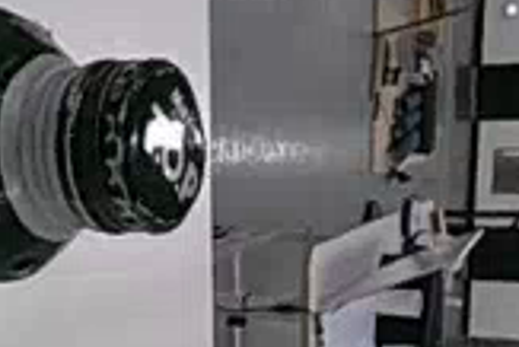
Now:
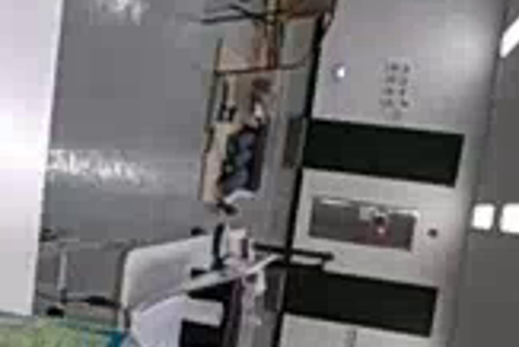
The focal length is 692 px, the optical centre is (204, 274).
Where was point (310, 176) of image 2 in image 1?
[488, 128]
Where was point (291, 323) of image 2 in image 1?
[481, 288]
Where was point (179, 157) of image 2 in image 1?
[345, 129]
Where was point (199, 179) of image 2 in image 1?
[367, 150]
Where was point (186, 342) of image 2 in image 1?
[383, 339]
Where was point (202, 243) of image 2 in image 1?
[389, 224]
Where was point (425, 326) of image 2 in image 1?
out of view
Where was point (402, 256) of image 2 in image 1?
out of view
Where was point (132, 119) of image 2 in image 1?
[290, 97]
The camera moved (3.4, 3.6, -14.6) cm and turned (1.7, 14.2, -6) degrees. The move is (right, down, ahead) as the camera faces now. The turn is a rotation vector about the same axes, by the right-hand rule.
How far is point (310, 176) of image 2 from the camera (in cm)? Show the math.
Same point in image 1: (488, 128)
Lens distortion: small
With the camera's turn undone = (488, 128) rotated by (-1.7, -14.2, 6) degrees = (313, 178)
Shift in x = 313 - 310 = 3 px, too small to triangulate
Depth by eye ≈ 852.4 cm
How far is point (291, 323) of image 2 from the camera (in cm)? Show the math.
Same point in image 1: (481, 288)
Lens distortion: small
With the camera's turn undone = (481, 288) rotated by (-1.7, -14.2, 6) degrees = (293, 326)
Shift in y = 326 - 323 = 3 px, too small to triangulate
Depth by eye ≈ 902.5 cm
